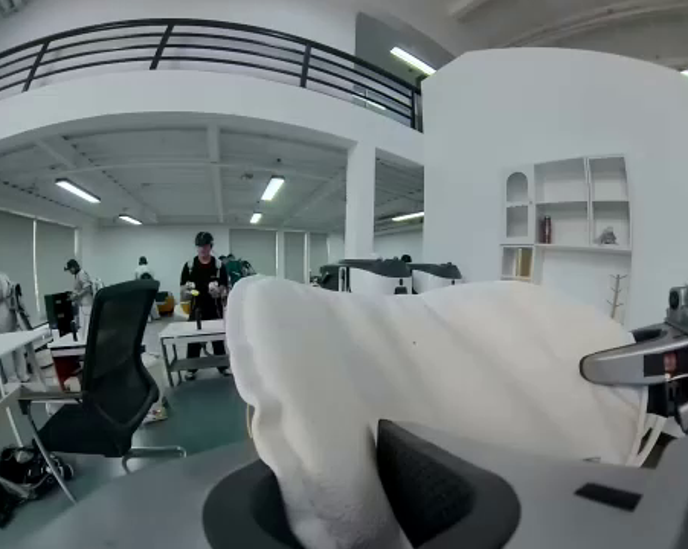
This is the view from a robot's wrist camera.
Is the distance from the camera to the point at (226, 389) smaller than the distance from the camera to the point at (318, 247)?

Yes.

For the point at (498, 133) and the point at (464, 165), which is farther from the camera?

The point at (464, 165), it's more distant.

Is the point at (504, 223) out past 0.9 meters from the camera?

Yes.

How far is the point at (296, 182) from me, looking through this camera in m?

4.20 meters.

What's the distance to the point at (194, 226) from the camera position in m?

Looks like 5.65 meters.

